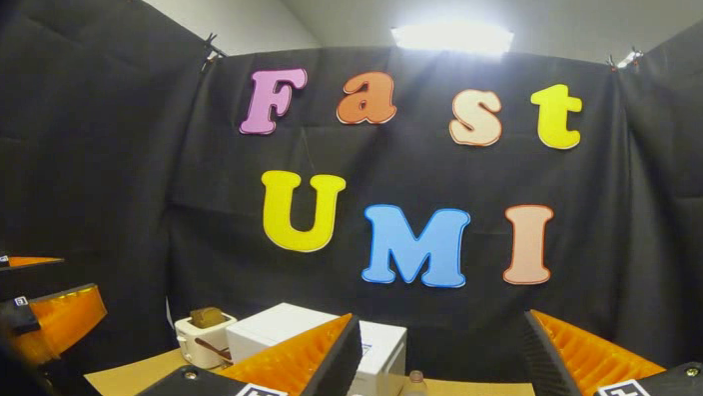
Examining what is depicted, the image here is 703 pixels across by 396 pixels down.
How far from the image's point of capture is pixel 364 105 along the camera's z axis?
1.12 metres

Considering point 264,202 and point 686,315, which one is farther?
point 264,202

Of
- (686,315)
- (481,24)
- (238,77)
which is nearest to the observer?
(686,315)

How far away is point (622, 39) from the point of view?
1.73 m

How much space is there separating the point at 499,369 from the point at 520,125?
961 millimetres

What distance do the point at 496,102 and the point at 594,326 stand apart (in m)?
0.95

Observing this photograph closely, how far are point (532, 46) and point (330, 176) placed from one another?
270.7 centimetres

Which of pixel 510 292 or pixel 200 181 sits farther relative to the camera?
pixel 200 181

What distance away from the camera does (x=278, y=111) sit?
120.1 cm

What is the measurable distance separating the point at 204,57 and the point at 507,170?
144.1cm

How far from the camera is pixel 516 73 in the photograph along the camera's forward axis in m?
0.99

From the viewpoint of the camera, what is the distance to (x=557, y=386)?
0.07 m

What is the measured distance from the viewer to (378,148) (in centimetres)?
107.5

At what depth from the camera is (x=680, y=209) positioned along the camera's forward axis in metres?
0.50

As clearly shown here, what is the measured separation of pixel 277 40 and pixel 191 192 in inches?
83.22

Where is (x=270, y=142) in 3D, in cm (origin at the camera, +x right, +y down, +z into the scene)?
(-32.1, -23.2, 118.9)

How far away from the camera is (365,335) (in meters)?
0.76

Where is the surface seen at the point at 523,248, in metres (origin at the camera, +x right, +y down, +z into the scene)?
(0.531, 0.189, 0.886)

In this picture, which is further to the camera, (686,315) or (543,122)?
(543,122)

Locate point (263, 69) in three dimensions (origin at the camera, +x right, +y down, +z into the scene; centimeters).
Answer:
(-42.1, -61.4, 126.6)

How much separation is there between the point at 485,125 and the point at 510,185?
253 mm

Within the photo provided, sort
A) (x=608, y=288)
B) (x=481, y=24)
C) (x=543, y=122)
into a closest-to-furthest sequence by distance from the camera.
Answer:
1. (x=608, y=288)
2. (x=543, y=122)
3. (x=481, y=24)

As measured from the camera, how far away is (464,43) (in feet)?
7.95
